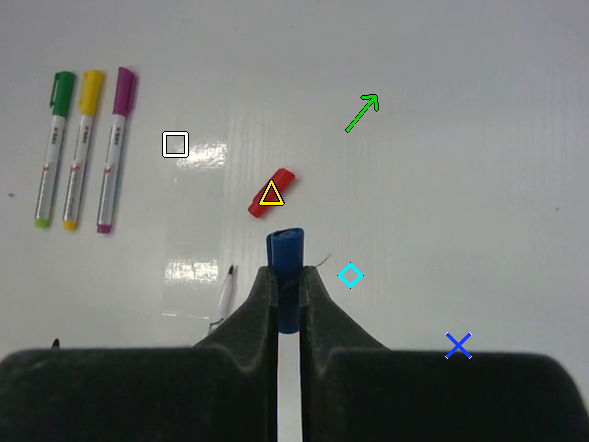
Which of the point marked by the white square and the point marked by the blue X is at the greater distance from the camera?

point marked by the white square

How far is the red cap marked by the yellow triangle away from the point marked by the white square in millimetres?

97

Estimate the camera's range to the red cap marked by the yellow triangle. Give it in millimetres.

288

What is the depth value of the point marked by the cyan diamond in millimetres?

273

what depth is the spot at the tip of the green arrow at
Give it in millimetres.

285

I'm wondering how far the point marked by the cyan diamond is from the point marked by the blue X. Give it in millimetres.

81

